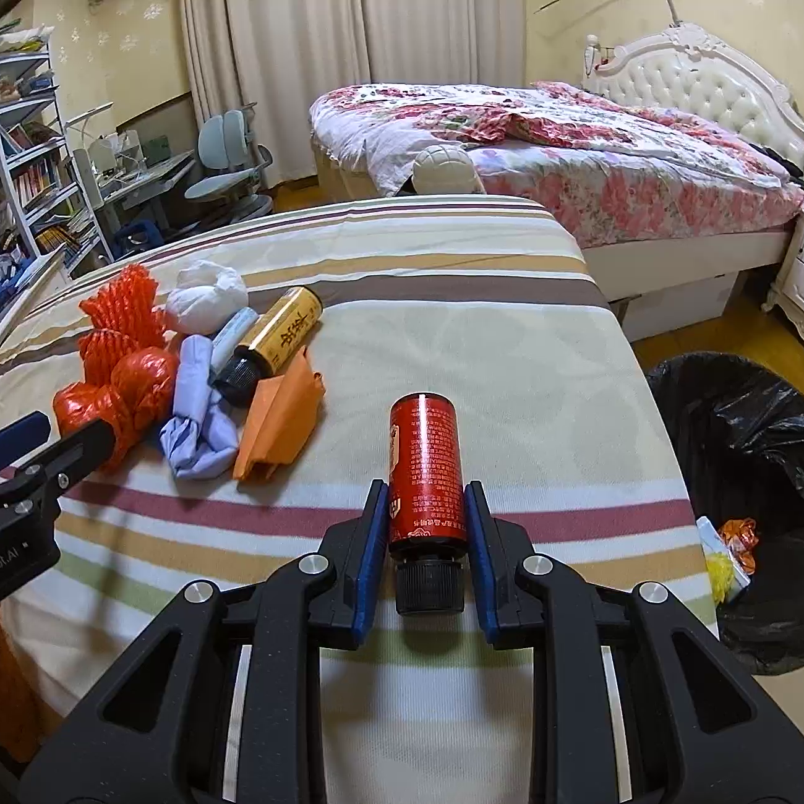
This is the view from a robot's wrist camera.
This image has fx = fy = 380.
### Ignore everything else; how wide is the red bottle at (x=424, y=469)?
2.2 centimetres

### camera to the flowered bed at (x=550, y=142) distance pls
56.1 centimetres

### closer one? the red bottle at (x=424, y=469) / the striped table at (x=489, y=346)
The red bottle

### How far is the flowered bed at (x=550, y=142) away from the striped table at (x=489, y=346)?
61.7 centimetres

